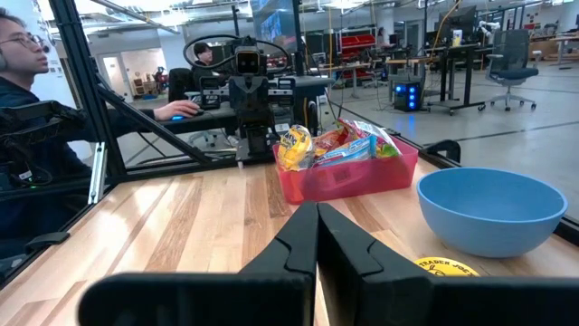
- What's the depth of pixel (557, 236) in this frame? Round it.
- 0.4 meters
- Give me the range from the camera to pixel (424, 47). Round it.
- 4.5 meters
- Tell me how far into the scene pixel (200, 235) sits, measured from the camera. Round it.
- 0.5 meters
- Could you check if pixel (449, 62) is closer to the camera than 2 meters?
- no
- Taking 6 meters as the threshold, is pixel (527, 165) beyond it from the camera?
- no
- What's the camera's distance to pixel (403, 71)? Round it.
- 5.2 meters
